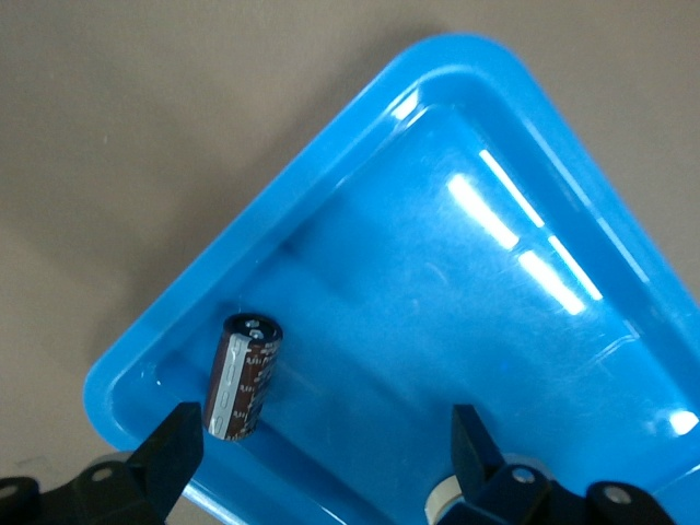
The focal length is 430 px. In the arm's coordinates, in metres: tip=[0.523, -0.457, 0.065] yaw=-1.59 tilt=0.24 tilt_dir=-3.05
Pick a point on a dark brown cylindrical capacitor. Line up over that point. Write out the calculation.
Dark brown cylindrical capacitor: at (252, 339)
Where the gripper would land: (330, 340)
Gap right in the picture ≈ -0.036 m
Gap up in the picture ≈ 0.015 m
Picture right, in the arm's axes = (cos(yaw), sin(yaw)) = (cos(-1.59), sin(-1.59)) = (-0.019, -1.000)
Picture up, in the arm's axes = (-sin(yaw), cos(yaw)) = (1.000, -0.019)
Move = gap right × picture right + gap up × picture up = -0.036 × (-0.019, -1.000) + 0.015 × (1.000, -0.019) = (0.016, 0.036) m
Target = tip + move = (0.523, -0.457) + (0.016, 0.036) = (0.539, -0.421) m
Length of the move = √(0.016² + 0.036²) = 0.039 m
Lined up to begin with (within 0.02 m)? 0.039 ≥ 0.02, so no
